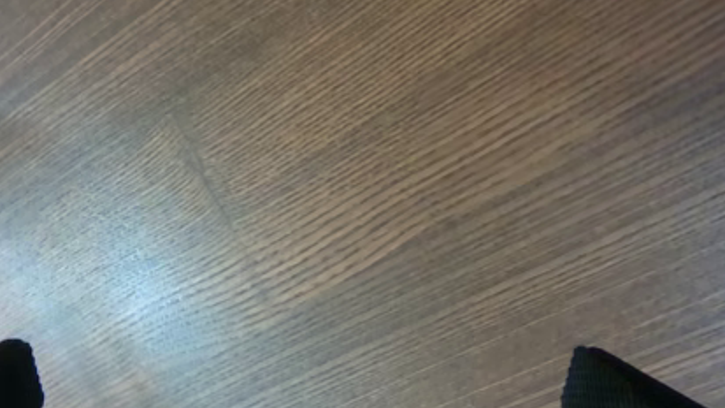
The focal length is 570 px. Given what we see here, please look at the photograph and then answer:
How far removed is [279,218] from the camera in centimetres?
24.3

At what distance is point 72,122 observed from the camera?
25.1 centimetres

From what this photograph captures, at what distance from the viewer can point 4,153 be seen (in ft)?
0.85

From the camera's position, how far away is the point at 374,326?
0.24 meters

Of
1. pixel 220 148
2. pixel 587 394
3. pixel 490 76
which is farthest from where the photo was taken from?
pixel 220 148

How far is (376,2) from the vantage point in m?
0.22

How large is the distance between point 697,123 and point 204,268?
202 mm

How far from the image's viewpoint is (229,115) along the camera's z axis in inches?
9.43

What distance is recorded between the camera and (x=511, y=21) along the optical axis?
8.58 inches

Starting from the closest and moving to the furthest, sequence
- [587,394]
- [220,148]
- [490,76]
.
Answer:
[587,394], [490,76], [220,148]

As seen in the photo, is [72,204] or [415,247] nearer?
[415,247]

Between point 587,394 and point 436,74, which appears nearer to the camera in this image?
point 587,394

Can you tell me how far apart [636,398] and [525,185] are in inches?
5.93

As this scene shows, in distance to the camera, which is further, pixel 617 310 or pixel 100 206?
pixel 100 206

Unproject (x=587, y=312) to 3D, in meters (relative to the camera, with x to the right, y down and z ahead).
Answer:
(0.085, 0.040, 0.230)

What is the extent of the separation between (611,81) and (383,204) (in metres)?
0.10

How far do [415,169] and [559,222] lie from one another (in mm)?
57

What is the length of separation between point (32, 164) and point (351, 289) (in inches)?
6.43

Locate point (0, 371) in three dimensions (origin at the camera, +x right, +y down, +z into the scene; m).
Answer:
(-0.053, 0.025, 0.080)

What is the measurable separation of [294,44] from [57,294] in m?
0.17

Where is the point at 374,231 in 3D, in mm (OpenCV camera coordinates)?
(4, 11, 238)

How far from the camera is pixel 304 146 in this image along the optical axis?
23.7 centimetres

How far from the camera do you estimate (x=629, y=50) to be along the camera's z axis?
21.4cm
